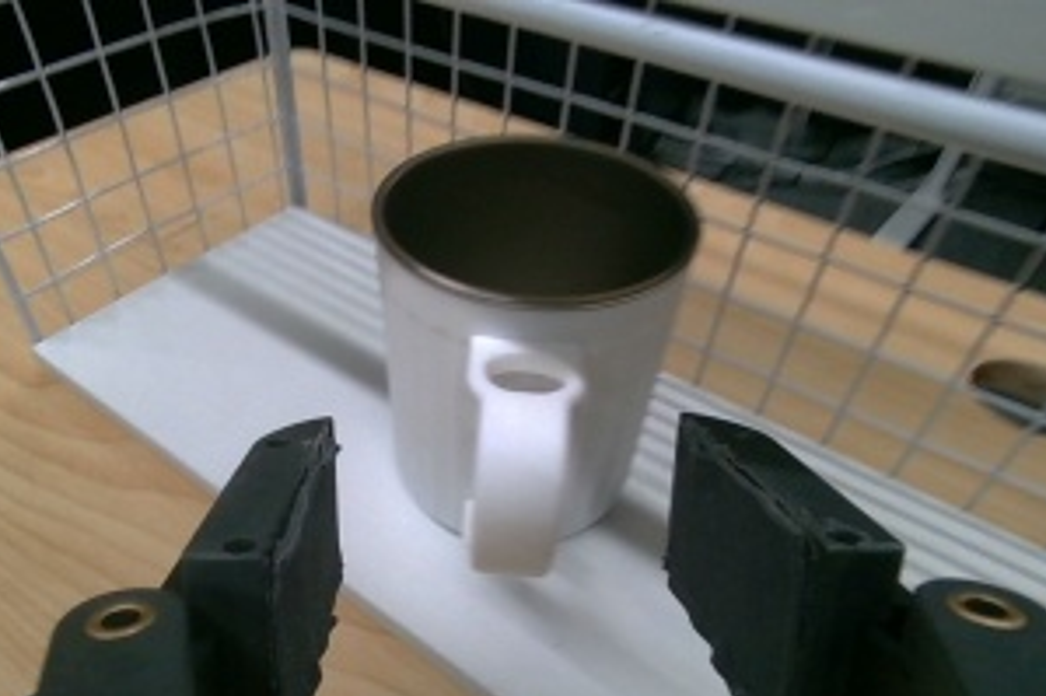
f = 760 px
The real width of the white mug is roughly 0.071 m.
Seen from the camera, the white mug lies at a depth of 0.253 m.
